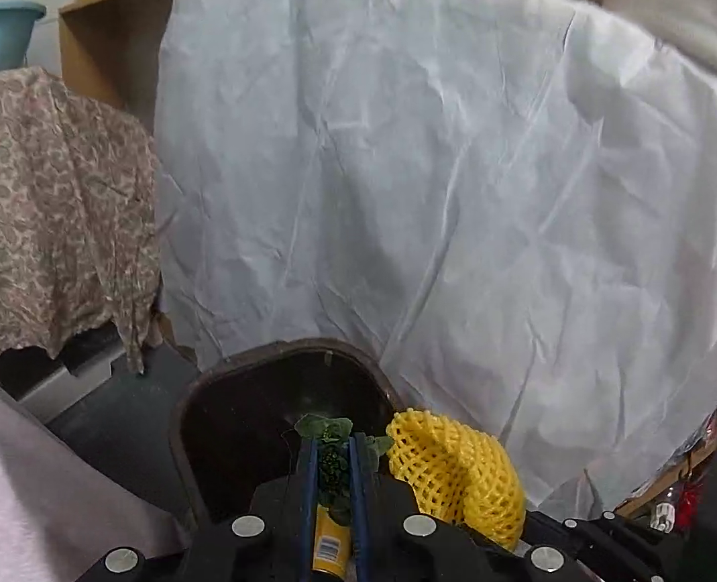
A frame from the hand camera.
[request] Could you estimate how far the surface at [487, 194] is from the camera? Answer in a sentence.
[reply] The estimated depth of the surface at [487, 194] from the camera is 11.6 inches.
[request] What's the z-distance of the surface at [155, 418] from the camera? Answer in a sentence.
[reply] Relative to the camera, the surface at [155, 418] sits at a depth of 33.5 inches.
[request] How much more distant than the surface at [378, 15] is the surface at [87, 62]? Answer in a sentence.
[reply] Along the optical axis, the surface at [87, 62] is offset behind the surface at [378, 15] by 19.5 inches.
